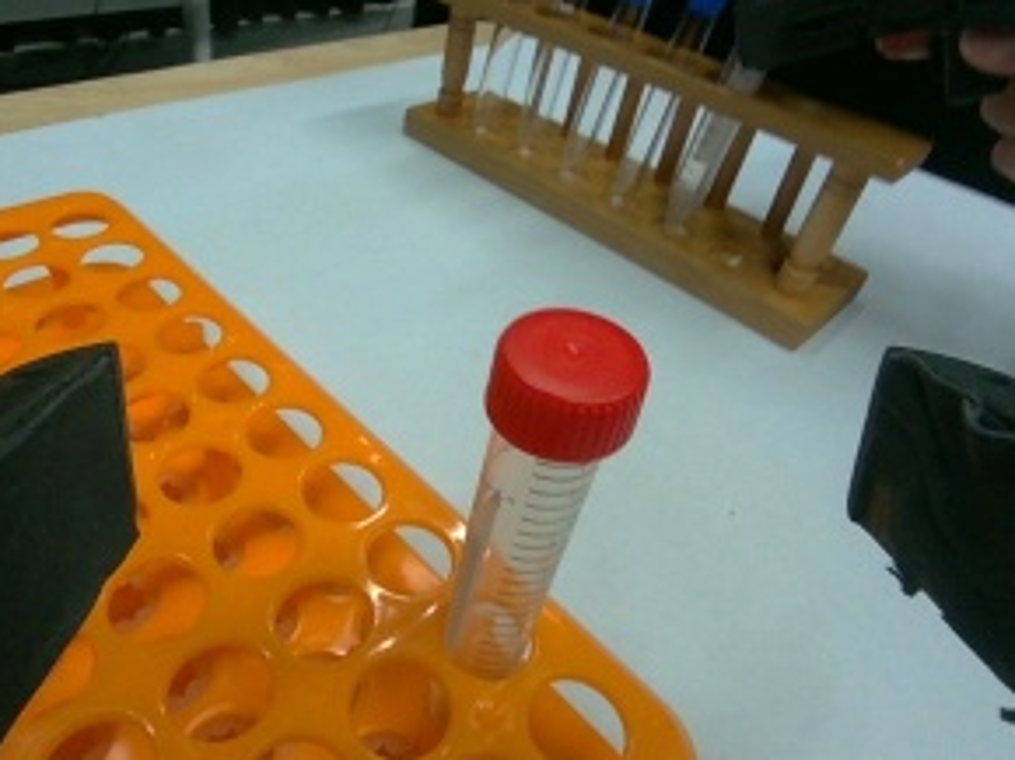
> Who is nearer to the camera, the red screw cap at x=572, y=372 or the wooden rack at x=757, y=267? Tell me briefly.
Going with the red screw cap.
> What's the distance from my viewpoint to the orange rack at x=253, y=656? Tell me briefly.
5 inches, roughly.
